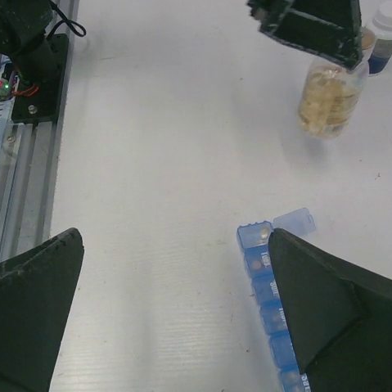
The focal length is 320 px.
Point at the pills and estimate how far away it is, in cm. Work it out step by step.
Pixel: (323, 105)
Endpoints: (309, 71), (362, 90)
Apparent span = sqrt((362 - 309)**2 + (90 - 71)**2) = 56 px
Actual span ~ 5.1 cm
Distance from the camera = focal length * actual span / apparent span = 320 * 5.1 / 56 = 29.1 cm
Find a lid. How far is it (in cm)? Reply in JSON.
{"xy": [294, 220], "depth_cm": 33.9}
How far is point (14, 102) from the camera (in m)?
0.488
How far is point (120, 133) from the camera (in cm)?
44.9
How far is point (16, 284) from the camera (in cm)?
9.1
